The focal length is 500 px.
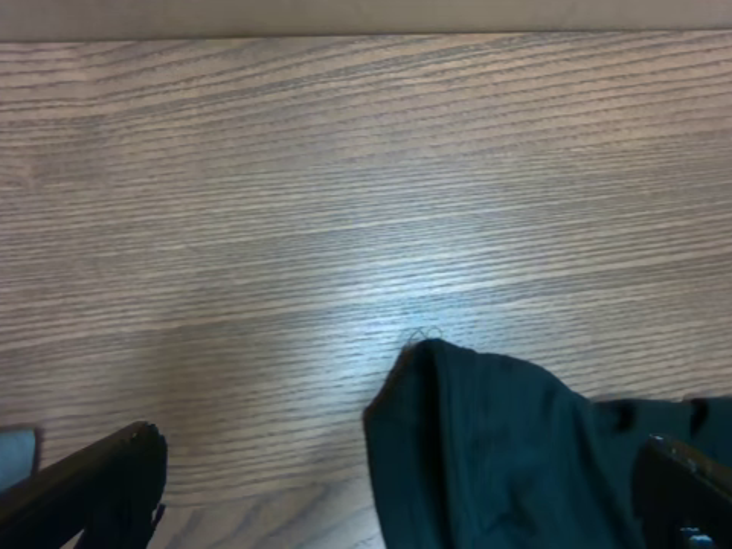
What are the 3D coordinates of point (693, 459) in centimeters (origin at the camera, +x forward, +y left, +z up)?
(7.5, -5.3, -3.0)

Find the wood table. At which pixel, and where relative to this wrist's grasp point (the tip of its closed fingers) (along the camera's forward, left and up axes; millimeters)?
(372,183), offset (191, 2, 86)

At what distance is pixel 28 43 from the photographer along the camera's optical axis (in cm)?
28.4

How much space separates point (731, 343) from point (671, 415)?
67 millimetres

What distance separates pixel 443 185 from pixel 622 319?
0.13 metres

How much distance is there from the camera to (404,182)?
28.8 centimetres

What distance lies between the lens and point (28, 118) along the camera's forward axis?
0.905 feet

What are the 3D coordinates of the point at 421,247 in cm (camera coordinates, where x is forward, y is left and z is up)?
(28.1, -3.2, 1.5)

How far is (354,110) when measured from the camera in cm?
29.3

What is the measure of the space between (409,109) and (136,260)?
175 mm

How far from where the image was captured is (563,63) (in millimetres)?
313

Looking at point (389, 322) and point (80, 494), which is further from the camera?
point (389, 322)

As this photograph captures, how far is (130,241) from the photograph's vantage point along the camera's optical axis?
26.8 centimetres

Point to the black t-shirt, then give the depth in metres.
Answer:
(523, 444), 0.237 metres

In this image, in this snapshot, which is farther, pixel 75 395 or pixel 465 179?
pixel 465 179

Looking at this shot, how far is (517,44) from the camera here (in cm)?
31.2

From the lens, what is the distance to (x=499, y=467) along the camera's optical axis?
0.773 feet

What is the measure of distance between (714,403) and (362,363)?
20.7 centimetres

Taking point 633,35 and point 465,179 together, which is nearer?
point 465,179
